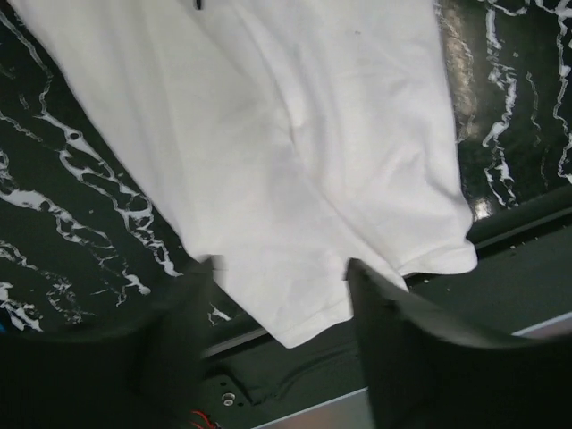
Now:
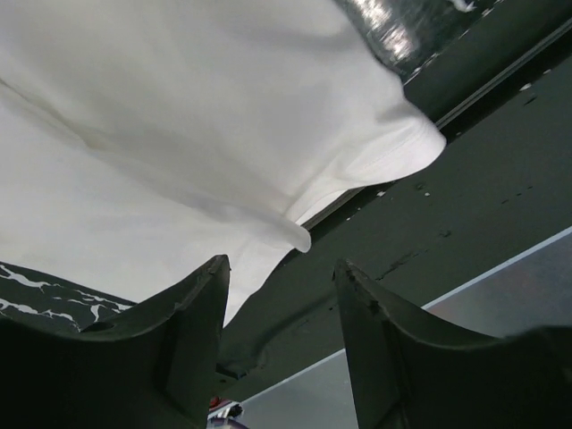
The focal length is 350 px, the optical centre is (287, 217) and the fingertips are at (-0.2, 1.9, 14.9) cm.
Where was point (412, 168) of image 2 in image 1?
[458, 270]
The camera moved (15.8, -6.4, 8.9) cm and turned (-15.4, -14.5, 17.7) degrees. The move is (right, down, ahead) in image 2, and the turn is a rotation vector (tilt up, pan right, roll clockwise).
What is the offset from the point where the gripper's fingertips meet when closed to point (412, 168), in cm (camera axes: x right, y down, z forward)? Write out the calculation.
In image 1: (458, 270)
Lens distortion: small
With the camera's turn undone = (458, 270) rotated by (15.4, 14.5, -17.7) degrees = (584, 96)
Parallax in x = 584 - 412 = 172 px
Pixels from centre = 584 - 287 = 297 px
Depth = (focal length × move right - pixels from centre × move ahead) / parallax = (350 × 15.8 - 297 × 8.9) / 172 = (5530 - 2643.3) / 172 = 2886.7 / 172 = 16.8 cm
Right of the camera = (x - centre x) × depth / focal length = (412 - 287) × 16.8 / 350 = 6.0 cm
Down from the camera = (y - centre y) × depth / focal length = (168 - 217) × 16.8 / 350 = -2.4 cm
Offset = (right, down, depth) - fingertips = (6.0, -2.4, 16.8) - (-0.2, 1.9, 14.9) = (6.2, -4.3, 1.9) cm
Would the fingertips close on that exact spot? no
